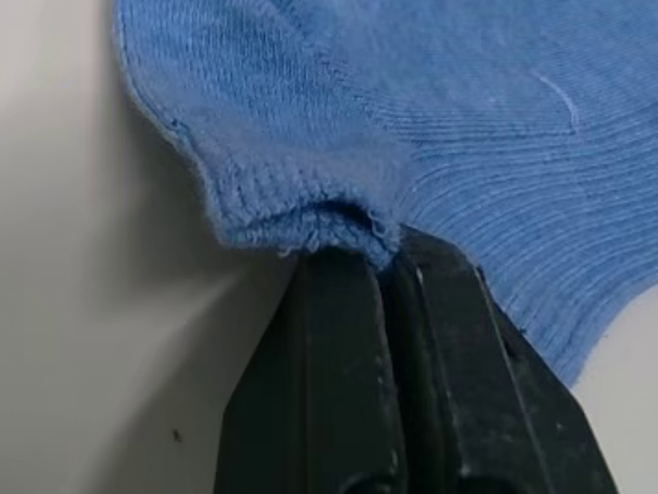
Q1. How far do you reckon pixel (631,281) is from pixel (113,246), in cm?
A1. Best guess: 9.3 centimeters.

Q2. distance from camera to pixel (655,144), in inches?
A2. Its depth is about 6.2 inches.

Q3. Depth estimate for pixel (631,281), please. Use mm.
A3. Approximately 137 millimeters.

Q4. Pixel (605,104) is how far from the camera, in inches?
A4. It's roughly 6.2 inches from the lens.

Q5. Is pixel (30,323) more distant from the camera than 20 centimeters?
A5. No

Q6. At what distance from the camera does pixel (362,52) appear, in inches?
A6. Looks like 5.0 inches.

